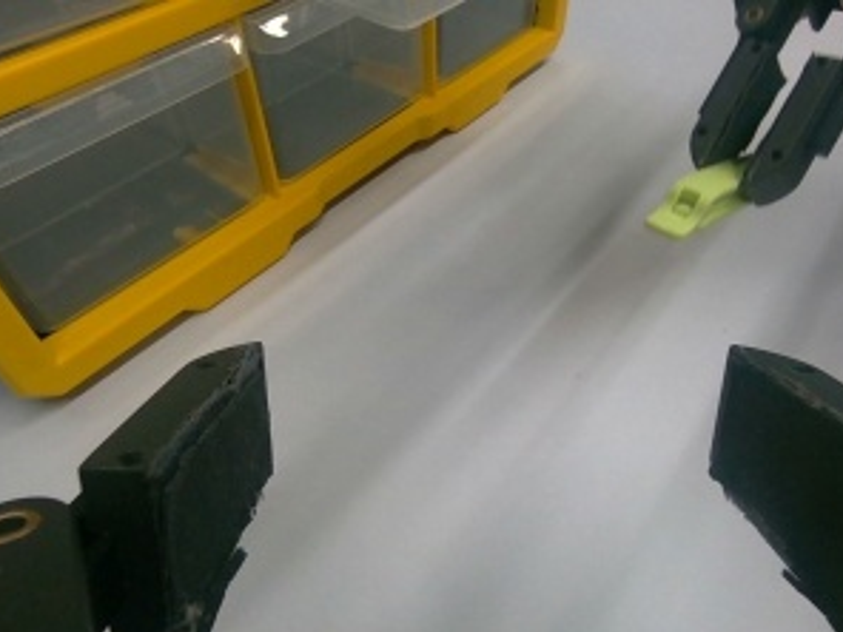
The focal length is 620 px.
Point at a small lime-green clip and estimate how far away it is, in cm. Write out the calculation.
Pixel: (704, 197)
Opposite edges: (686, 175), (710, 224)
Size in pixels = sqrt((710 - 686)^2 + (224 - 175)^2) = 55 px
True size ≈ 1.6 cm
Depth = focal length * true size / size in pixels = 620 * 1.6 / 55 = 18.0 cm
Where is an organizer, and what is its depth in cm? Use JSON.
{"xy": [92, 169], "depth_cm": 22.1}
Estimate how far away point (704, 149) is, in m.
0.20
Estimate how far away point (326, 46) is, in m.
0.28
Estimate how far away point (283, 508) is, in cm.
22.2
